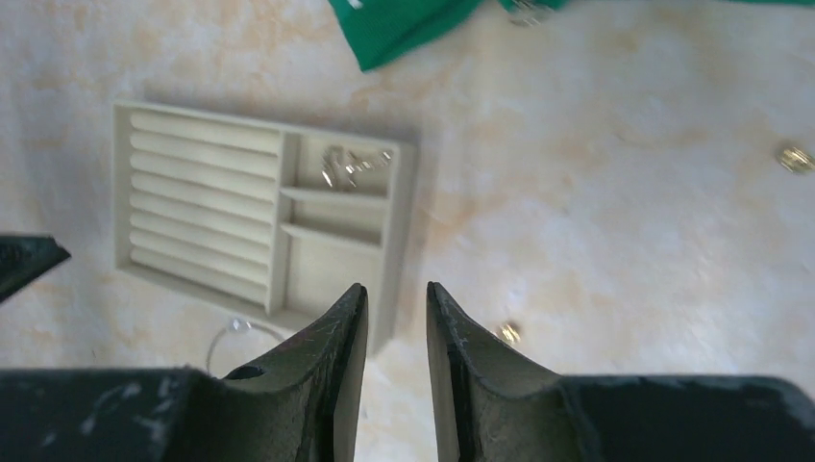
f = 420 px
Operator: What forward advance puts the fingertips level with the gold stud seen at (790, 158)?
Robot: Looking down the gripper's axis, the fingertips are behind the gold stud seen at (790, 158) by 69 mm.
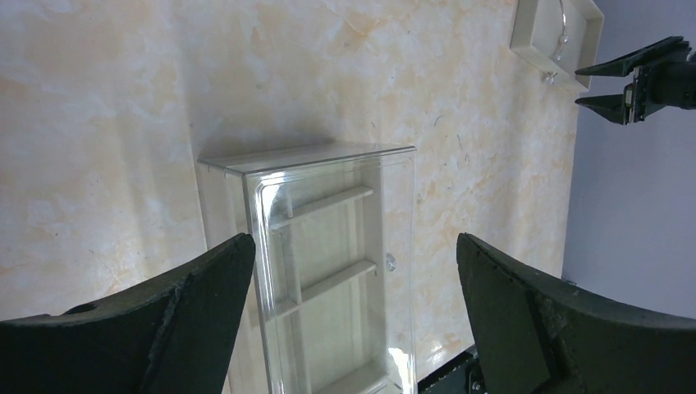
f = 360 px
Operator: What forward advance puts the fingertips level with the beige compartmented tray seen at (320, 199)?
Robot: Looking down the gripper's axis, the fingertips are behind the beige compartmented tray seen at (320, 199) by 104 mm.
